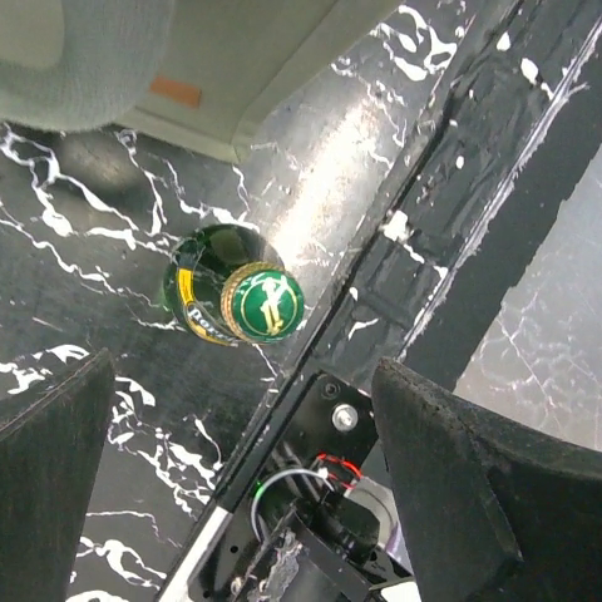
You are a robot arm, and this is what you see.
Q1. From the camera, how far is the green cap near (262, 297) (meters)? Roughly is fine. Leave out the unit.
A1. 0.16

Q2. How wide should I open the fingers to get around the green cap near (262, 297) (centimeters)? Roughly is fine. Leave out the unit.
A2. 3

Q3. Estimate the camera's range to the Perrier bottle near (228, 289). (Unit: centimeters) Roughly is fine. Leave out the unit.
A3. 17

